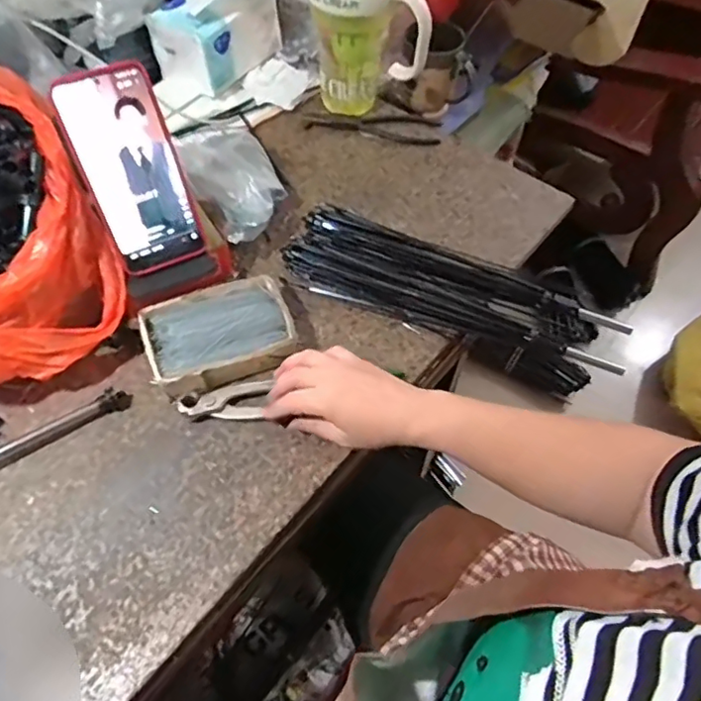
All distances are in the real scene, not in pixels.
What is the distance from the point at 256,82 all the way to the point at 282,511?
0.561m

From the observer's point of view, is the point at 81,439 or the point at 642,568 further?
the point at 81,439

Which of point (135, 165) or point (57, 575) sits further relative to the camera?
point (135, 165)

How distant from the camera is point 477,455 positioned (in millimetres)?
444

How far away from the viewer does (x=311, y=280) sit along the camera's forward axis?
594 mm

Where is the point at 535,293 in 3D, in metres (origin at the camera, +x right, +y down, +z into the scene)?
(0.187, -0.058, 0.584)

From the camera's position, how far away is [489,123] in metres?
1.091

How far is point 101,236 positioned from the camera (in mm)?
504

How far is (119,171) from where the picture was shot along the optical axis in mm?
481

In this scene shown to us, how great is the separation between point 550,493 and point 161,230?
0.396 metres

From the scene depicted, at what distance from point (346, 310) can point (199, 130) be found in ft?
1.077

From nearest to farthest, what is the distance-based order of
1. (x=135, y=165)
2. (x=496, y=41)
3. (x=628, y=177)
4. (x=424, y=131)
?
(x=135, y=165)
(x=424, y=131)
(x=496, y=41)
(x=628, y=177)

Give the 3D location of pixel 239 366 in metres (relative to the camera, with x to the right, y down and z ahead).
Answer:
(-0.100, 0.015, 0.517)

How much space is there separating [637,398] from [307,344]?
4.158 ft

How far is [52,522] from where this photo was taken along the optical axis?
46.3cm

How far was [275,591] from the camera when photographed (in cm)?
117.8

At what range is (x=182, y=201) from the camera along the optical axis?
51.4cm

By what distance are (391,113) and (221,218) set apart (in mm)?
316

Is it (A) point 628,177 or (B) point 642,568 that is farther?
(A) point 628,177

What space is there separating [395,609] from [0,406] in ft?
1.406

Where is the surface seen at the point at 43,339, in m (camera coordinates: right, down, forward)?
(-0.253, -0.009, 0.474)

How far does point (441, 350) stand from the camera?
574mm

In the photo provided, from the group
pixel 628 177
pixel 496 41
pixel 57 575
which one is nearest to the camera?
pixel 57 575
